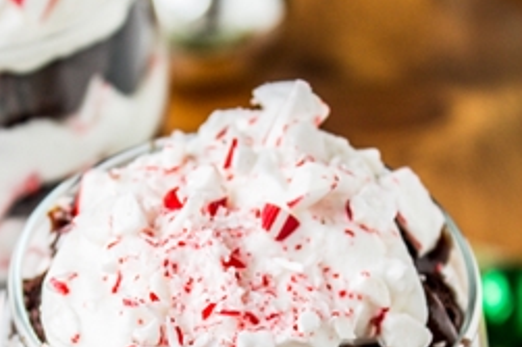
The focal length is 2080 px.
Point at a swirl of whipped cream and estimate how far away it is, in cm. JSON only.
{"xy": [238, 256], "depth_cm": 37.1}
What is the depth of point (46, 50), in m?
0.449
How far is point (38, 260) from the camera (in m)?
0.391
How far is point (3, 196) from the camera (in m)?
0.466
